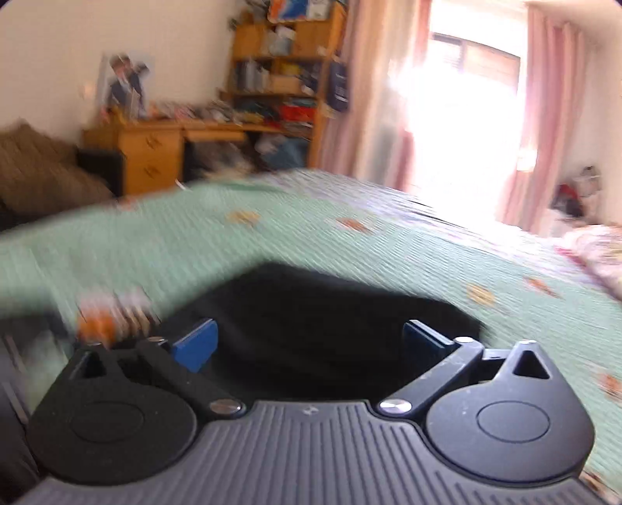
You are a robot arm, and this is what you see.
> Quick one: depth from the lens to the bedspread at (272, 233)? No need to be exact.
~624 millimetres
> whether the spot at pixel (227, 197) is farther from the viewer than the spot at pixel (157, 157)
No
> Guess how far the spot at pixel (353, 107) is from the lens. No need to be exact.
~2197 millimetres
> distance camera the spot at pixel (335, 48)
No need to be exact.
~1922 millimetres
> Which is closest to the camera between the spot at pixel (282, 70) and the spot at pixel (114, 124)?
The spot at pixel (114, 124)
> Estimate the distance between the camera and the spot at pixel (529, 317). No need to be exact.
~454 millimetres
